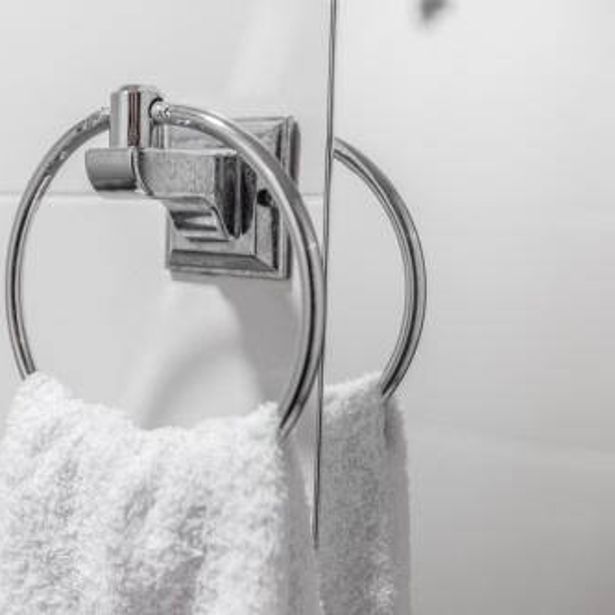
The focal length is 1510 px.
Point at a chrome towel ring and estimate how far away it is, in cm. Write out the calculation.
Pixel: (265, 172)
Edges: (47, 154), (324, 298)
Span in pixels = √((324 − 47)² + (298 − 154)²) = 312 px
Real span ≈ 14.0 cm
Depth = focal length × real span ÷ span in pixels = 1510 × 14.0 ÷ 312 = 67.8 cm
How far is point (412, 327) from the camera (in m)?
0.679
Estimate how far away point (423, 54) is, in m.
0.659
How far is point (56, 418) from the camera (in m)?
0.749
